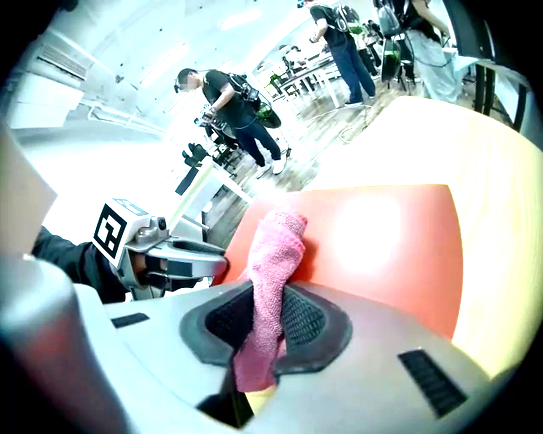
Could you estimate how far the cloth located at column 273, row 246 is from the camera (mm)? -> Looking through the camera, the cloth located at column 273, row 246 is about 90 millimeters away.
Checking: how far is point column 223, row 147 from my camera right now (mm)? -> The range from the camera to point column 223, row 147 is 2795 millimeters.
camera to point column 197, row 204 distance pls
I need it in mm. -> Along the camera's viewing axis, point column 197, row 204 is 1878 millimeters out.
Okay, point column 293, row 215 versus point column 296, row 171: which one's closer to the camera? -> Out of point column 293, row 215 and point column 296, row 171, closest to the camera is point column 293, row 215.
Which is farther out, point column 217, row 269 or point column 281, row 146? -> Between point column 217, row 269 and point column 281, row 146, the more distant from the lens is point column 281, row 146.
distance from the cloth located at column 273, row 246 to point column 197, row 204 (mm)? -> The direct distance between the cloth located at column 273, row 246 and point column 197, row 204 works out to 2130 millimeters.
